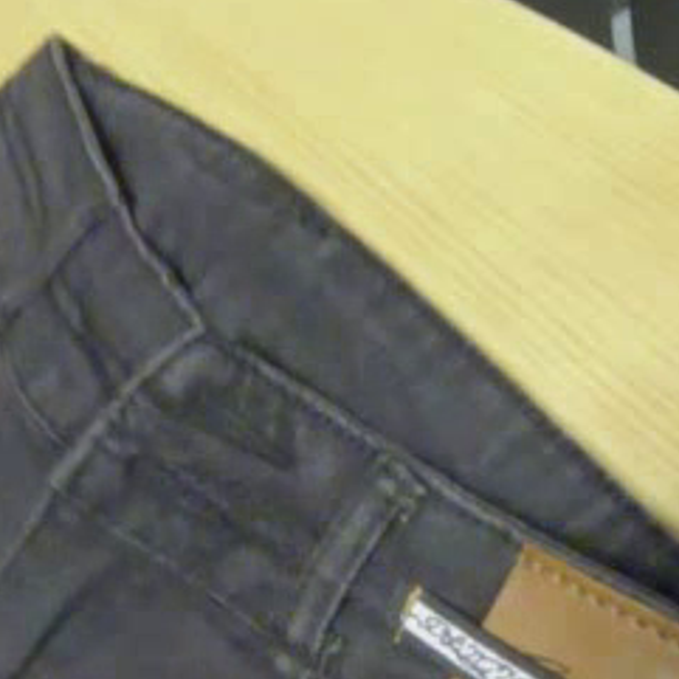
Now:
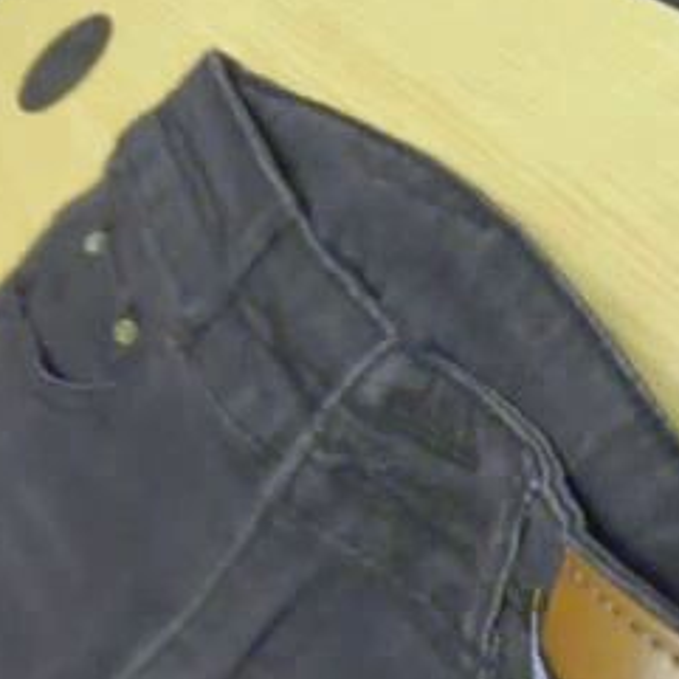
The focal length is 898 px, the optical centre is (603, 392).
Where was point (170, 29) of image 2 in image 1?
[23, 18]
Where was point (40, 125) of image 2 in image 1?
out of view
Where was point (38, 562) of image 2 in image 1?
out of view
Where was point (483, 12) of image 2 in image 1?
out of view
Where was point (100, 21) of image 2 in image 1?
out of view
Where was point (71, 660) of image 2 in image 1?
out of view
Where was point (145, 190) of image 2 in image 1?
out of view
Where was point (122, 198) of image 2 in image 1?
out of view
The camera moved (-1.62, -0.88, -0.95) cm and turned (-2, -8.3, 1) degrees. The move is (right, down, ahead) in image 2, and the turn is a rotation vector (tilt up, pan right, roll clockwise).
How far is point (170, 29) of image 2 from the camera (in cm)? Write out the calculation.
Same point in image 1: (23, 18)
Lens distortion: too large to triangulate
Depth by eye ≈ 29.2 cm
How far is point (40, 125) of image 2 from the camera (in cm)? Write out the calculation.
Same point in image 1: out of view, so can't triangulate
Depth by eye ≈ 29.3 cm
